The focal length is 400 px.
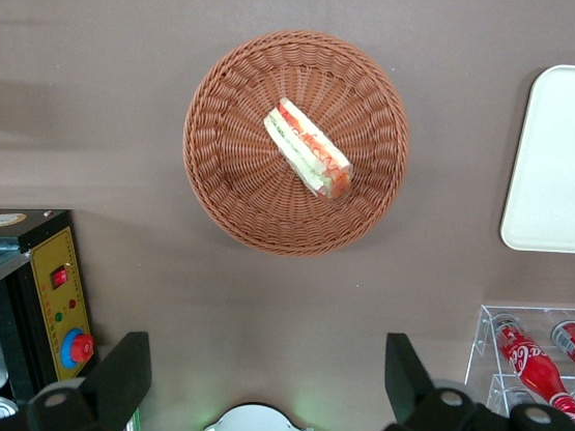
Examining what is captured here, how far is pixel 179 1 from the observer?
52.1cm

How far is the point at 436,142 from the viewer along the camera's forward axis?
22.09 inches

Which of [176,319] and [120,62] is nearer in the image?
[120,62]

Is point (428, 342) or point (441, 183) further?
point (428, 342)

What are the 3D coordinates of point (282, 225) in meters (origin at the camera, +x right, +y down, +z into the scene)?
(-0.007, 0.014, 0.590)

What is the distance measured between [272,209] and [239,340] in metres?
0.244

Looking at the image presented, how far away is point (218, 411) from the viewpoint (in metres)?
0.733

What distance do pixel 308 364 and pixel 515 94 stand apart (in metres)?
0.527

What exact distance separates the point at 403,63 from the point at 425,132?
0.098 m

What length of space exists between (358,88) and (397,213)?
0.194 metres

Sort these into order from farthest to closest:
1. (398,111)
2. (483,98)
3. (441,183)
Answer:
(441,183) → (483,98) → (398,111)

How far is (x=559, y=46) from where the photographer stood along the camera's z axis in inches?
20.17

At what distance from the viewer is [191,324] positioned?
0.677 m

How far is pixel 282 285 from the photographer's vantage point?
2.116 ft

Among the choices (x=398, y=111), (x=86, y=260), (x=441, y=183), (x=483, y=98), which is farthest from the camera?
(x=86, y=260)

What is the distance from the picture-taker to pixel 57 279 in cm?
58.1

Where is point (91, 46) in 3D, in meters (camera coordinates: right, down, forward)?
(-0.263, -0.228, 0.544)

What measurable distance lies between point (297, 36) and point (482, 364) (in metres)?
0.596

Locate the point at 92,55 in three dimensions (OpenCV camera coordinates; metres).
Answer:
(-0.264, -0.217, 0.548)

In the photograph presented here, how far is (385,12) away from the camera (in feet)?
1.681

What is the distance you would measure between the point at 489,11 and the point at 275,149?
1.089 ft

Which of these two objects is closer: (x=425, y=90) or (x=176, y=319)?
(x=425, y=90)

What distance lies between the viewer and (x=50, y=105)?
0.573m
